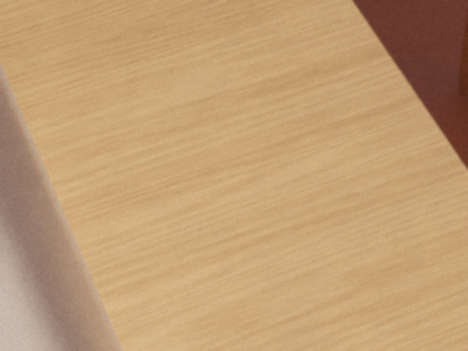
**Of pixel (323, 102) and pixel (27, 208), which is a longer way from the camera?**
Pixel (323, 102).

**What's the depth of pixel (21, 304) in this frame?**
65.0 cm.

**How far away does pixel (129, 278) sit from the point where this was shot?**
111.9 cm.

**Estimate depth: pixel (104, 27).**
126.6 cm.

**depth from camera for pixel (17, 133)**
60.7 cm.

**Estimate the camera's range to pixel (65, 272).**
67.1 cm.

